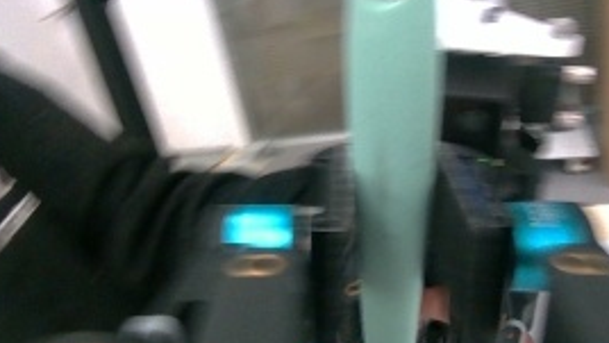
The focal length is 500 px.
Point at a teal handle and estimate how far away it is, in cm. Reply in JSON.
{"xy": [394, 60], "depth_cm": 8.9}
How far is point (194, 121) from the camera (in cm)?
289.9
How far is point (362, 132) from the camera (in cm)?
9.6
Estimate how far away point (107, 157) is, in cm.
39.4
